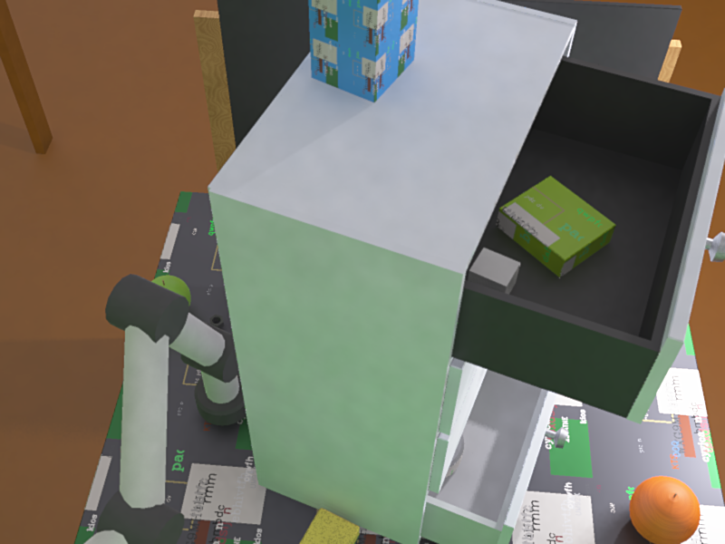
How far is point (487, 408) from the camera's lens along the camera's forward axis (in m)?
1.20

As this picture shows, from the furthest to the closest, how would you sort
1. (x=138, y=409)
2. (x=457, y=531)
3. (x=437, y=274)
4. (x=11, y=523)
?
(x=11, y=523), (x=457, y=531), (x=138, y=409), (x=437, y=274)

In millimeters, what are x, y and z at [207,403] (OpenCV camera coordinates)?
(-210, 178, 1165)

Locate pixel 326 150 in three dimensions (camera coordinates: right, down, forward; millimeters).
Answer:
(-31, -105, 745)

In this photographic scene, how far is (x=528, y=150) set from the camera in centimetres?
94.1

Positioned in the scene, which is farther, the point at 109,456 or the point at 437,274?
the point at 109,456

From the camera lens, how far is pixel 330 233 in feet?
2.26

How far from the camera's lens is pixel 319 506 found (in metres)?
1.10

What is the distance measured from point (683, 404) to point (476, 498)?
34.1 centimetres

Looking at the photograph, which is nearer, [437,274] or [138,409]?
[437,274]

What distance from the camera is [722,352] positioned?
228.0 centimetres

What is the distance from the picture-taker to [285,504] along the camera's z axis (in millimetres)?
1113

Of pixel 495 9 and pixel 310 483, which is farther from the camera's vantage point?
pixel 310 483

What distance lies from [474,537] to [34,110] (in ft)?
6.90

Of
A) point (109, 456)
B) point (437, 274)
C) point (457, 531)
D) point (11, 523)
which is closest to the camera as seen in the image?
point (437, 274)

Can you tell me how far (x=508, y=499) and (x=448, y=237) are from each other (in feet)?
1.47

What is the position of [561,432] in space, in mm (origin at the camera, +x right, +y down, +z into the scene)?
(251, 202, 1091)

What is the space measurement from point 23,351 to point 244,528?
137.0cm

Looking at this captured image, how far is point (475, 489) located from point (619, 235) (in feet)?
1.38

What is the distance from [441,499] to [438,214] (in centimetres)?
53.3

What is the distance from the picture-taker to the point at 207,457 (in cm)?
115.3

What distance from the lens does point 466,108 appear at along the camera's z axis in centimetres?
78.4

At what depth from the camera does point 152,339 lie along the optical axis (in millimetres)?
887
